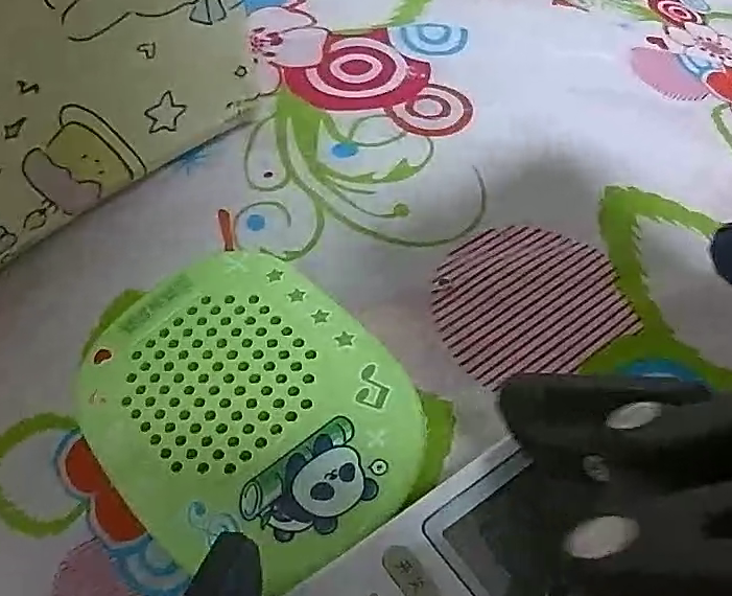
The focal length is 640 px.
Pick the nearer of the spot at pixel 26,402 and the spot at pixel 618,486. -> The spot at pixel 618,486 is closest.
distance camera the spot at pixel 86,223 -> Somewhere near 8.0 inches.
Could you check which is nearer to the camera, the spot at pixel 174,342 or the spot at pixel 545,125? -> Pretty sure it's the spot at pixel 174,342.
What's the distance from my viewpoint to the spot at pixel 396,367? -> I'd estimate 6.1 inches.
